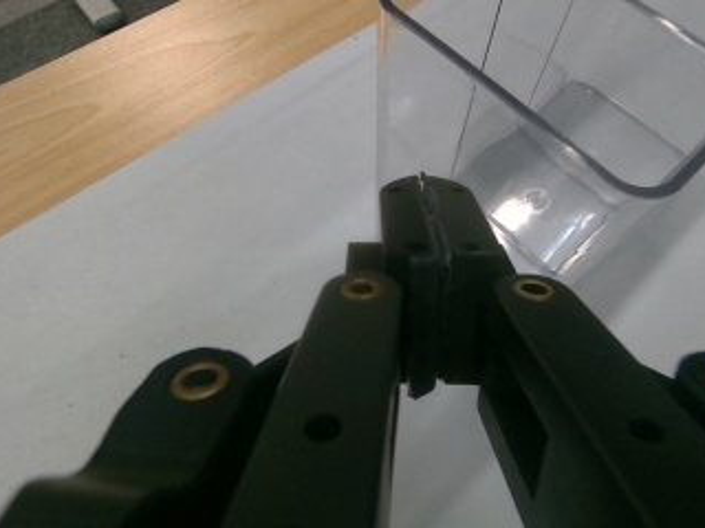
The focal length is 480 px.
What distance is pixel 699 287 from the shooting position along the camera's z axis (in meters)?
0.160

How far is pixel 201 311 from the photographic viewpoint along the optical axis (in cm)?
16.6

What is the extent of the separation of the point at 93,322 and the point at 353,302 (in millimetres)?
125

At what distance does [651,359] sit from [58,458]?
0.620ft

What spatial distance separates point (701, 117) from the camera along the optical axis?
0.632 ft

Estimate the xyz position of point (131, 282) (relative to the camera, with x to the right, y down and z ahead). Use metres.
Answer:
(-0.077, 0.007, 0.172)

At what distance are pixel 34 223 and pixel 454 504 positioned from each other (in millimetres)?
178

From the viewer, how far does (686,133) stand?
0.189 m

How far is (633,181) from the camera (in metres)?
0.181

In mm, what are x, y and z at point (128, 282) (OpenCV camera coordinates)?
(-78, 7, 172)

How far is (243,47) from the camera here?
0.814 ft

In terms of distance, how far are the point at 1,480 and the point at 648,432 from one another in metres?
0.173

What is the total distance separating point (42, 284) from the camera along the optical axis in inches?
6.84

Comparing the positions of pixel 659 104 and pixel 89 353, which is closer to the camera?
pixel 89 353

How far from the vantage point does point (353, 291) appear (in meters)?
0.083

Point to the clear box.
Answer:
(582,100)

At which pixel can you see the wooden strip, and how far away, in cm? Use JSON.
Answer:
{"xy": [87, 122], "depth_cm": 22.9}

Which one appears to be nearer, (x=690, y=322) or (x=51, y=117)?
(x=690, y=322)

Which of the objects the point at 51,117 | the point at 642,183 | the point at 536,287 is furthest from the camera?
the point at 51,117
